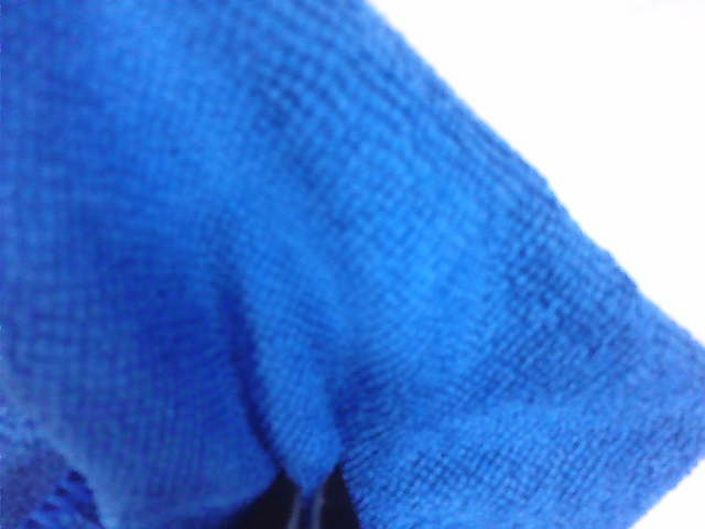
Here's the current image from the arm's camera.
Work out which of the spot at pixel (669, 260) and the spot at pixel (207, 71) is closer to the camera.
=> The spot at pixel (207, 71).
What's the camera's distance to the spot at pixel (641, 73), in m?
=> Around 0.082 meters.
Determine the distance from the spot at pixel (207, 71) to the rag near (277, 254). Use m.
=> Around 0.029 meters.
Camera-to-spot at pixel (12, 177) range, in m?
=> Around 0.066 meters.
Estimate the distance from the camera to the rag near (277, 254). Use m.
=> Around 0.081 meters.
How far back from the lens is the spot at pixel (158, 88), in m?
=> Around 0.070 meters.
